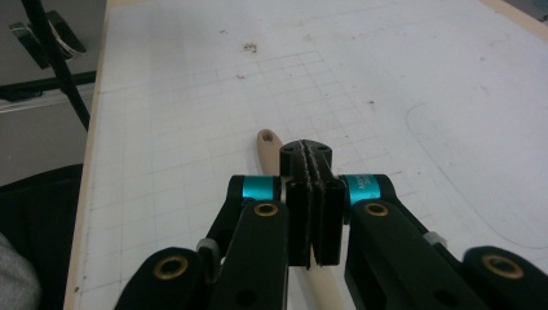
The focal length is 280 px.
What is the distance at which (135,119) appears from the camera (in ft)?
0.874

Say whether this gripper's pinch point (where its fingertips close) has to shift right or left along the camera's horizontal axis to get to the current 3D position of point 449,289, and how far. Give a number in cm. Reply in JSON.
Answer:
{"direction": "right", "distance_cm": 1.9}

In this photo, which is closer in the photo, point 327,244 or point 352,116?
point 327,244

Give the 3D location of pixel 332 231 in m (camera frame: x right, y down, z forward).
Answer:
(0.015, 0.020, 0.073)

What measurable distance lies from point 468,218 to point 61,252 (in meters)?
0.363

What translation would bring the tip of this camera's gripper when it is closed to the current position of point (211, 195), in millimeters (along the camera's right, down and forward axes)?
(-57, 25, 102)

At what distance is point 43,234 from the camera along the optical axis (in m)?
0.289

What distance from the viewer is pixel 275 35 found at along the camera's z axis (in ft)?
1.148

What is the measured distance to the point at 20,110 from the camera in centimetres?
122.7

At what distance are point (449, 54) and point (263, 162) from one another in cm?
25.8

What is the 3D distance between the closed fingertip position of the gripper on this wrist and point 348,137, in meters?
0.147

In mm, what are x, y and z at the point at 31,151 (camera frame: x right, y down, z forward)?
(-946, -10, 1088)

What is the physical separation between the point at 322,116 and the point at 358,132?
36 millimetres

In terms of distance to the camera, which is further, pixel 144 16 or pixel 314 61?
pixel 144 16

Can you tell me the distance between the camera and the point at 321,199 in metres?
0.071

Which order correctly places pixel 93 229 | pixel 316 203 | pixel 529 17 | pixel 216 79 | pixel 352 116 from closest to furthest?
pixel 316 203, pixel 93 229, pixel 352 116, pixel 216 79, pixel 529 17

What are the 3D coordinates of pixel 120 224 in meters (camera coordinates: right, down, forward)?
(-0.111, 0.050, 0.202)

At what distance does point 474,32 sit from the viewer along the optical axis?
0.344m

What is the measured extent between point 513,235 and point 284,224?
21.1cm

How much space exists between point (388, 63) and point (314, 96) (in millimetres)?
100

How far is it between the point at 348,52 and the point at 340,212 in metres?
0.294

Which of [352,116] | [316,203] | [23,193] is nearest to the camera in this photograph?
[316,203]

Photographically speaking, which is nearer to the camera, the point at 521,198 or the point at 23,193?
the point at 521,198

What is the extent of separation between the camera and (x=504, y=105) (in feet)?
0.876

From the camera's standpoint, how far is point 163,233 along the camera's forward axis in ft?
0.646

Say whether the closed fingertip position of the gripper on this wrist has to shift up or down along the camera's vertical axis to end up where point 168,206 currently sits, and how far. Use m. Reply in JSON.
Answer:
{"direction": "down", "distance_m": 0.032}

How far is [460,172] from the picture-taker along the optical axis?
222 mm
